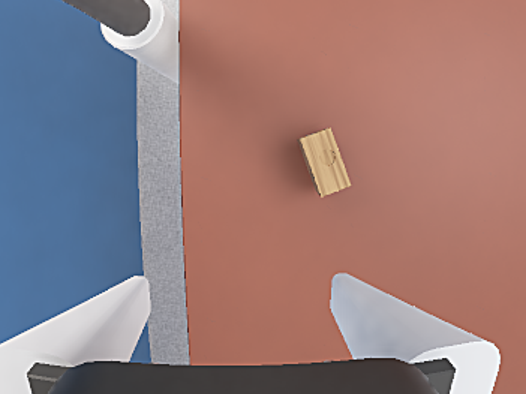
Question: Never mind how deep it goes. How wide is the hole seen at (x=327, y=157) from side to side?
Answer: 1.8cm

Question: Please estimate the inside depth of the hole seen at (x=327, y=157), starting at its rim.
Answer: 0.4cm

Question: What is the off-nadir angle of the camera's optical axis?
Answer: 8°

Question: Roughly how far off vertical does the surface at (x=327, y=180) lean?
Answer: 90°

